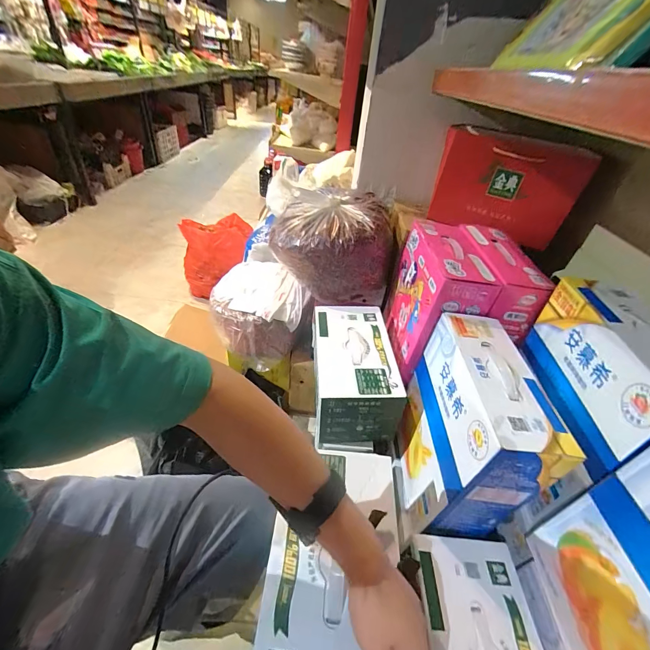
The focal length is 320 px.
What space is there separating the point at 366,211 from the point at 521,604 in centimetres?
79.3

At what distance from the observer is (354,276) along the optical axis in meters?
0.752

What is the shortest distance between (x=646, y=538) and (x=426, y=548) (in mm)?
269

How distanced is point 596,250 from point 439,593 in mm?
770

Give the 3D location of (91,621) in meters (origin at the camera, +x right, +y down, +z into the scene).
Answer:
(-0.254, 0.323, 0.347)

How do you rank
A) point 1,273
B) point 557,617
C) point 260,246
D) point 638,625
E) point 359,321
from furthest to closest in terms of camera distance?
1. point 260,246
2. point 359,321
3. point 557,617
4. point 638,625
5. point 1,273

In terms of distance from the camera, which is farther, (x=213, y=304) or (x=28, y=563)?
(x=213, y=304)

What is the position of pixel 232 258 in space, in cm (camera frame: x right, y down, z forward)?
(-45.0, -32.2, 155.3)

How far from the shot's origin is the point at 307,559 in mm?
386

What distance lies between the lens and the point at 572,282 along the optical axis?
0.502 metres

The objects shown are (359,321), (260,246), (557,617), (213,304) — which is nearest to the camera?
(557,617)

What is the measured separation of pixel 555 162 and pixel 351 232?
466mm

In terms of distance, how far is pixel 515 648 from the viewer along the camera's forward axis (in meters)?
0.421

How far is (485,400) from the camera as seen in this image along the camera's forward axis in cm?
42.1

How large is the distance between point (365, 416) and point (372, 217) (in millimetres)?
480

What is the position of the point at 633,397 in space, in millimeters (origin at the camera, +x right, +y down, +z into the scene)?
(360, 85, 372)

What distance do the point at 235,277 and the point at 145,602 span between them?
0.911 meters

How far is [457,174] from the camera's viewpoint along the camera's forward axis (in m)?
0.806

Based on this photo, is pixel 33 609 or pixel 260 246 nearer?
pixel 33 609

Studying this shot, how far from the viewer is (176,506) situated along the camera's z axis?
17.09 inches

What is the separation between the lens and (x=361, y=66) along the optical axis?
1849 millimetres

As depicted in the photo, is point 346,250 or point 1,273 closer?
point 1,273

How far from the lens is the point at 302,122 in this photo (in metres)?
2.200
